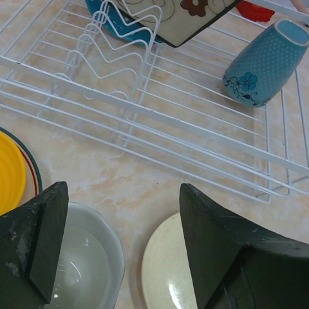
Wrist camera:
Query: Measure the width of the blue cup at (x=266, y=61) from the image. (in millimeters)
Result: About 72 millimeters.
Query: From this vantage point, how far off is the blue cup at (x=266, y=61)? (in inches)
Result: About 14.5 inches.
